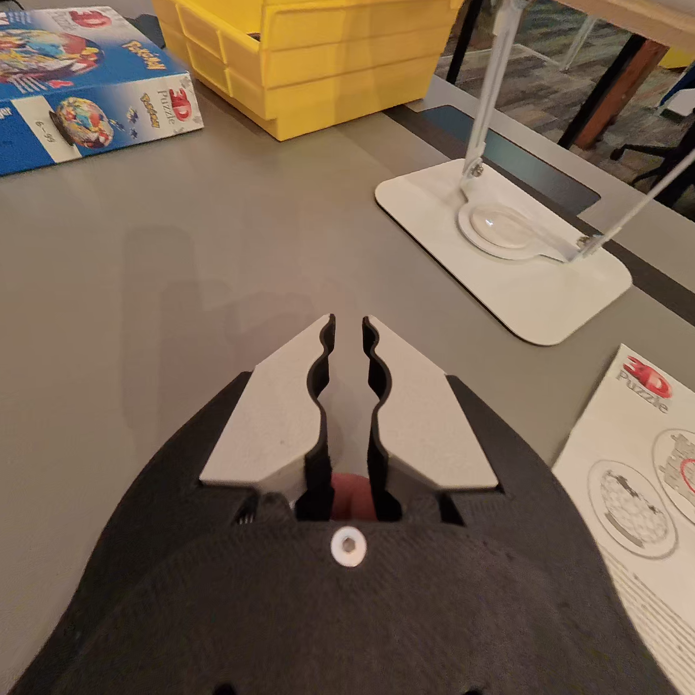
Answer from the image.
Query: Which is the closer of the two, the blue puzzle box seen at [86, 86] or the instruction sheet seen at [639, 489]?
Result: The instruction sheet.
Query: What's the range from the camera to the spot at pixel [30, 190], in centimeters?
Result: Roughly 24.6 cm from the viewpoint.
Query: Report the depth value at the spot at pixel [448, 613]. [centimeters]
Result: Around 4.3 cm.
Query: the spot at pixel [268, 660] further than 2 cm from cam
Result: Yep
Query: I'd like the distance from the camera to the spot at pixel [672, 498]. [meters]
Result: It's 0.179 m away.
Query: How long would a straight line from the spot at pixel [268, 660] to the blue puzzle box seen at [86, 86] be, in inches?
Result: Looks like 15.4 in.
